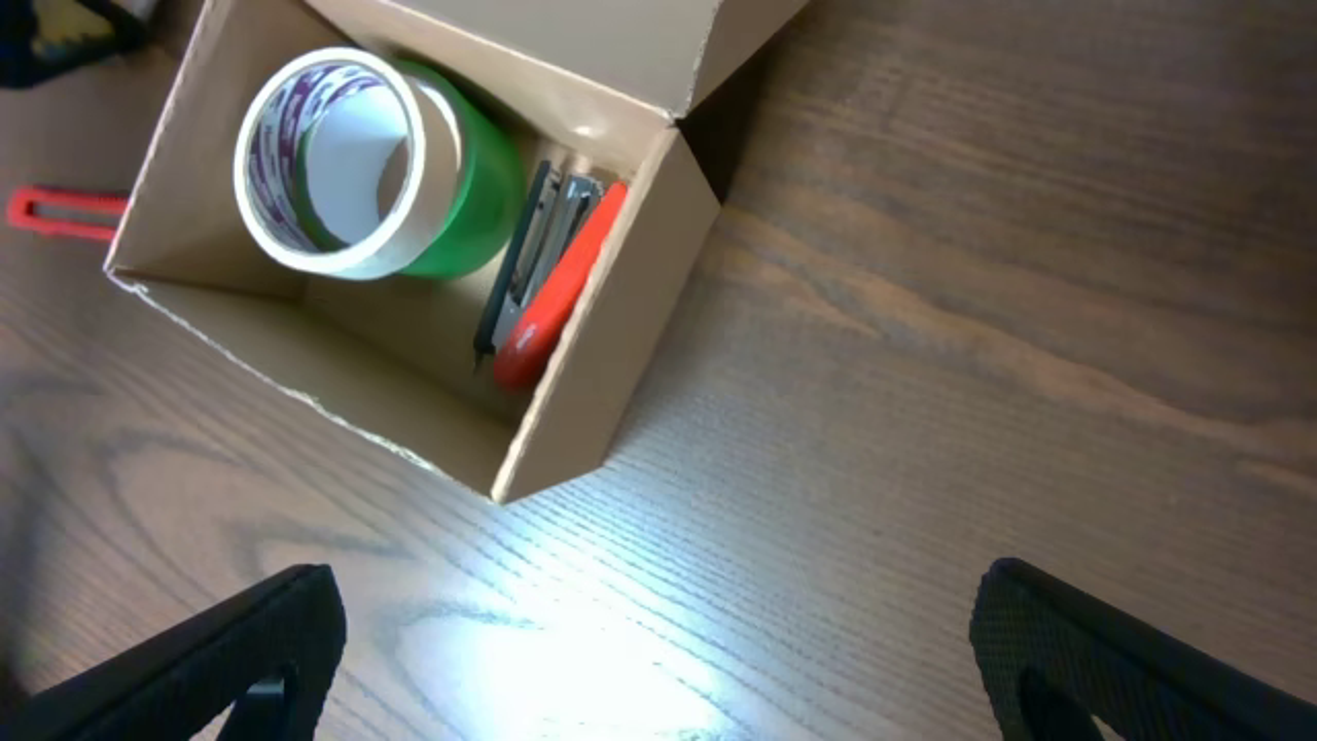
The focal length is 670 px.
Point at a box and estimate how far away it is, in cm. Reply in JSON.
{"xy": [587, 71], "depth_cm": 20.8}
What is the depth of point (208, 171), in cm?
26.5
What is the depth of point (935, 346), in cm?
27.7
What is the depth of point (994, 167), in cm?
27.3
